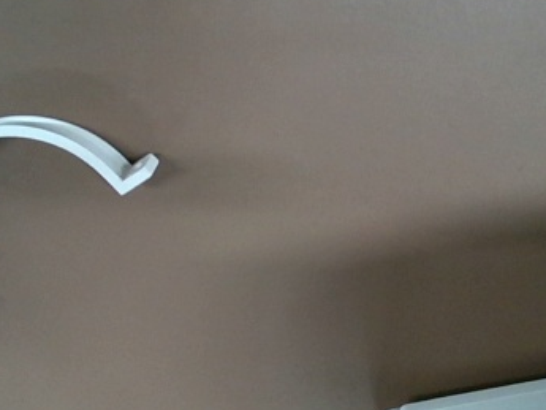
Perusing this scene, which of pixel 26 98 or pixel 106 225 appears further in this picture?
pixel 106 225

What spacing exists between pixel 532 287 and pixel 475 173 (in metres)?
0.103

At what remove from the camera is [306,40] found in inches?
14.65

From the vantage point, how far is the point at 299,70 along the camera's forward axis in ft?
1.243

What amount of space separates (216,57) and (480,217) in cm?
20.7

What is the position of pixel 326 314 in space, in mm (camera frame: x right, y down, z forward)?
(39, 80, 449)

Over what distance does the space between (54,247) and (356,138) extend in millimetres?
218

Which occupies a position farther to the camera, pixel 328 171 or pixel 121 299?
pixel 121 299

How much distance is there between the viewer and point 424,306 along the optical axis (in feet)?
1.478

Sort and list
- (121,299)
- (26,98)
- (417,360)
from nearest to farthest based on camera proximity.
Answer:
(26,98), (121,299), (417,360)

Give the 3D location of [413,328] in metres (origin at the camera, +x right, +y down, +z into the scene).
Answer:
(0.103, 0.091, 0.458)

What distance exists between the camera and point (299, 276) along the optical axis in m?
0.436

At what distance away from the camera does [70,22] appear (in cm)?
36.0

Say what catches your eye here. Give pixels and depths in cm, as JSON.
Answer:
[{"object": "white C-shaped clip", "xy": [16, 125], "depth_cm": 36.7}]

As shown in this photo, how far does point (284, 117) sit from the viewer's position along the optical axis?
390 mm

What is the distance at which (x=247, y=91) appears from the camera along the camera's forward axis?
1.253ft

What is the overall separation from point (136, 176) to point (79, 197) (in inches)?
2.12

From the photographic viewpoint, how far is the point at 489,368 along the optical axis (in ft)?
1.559
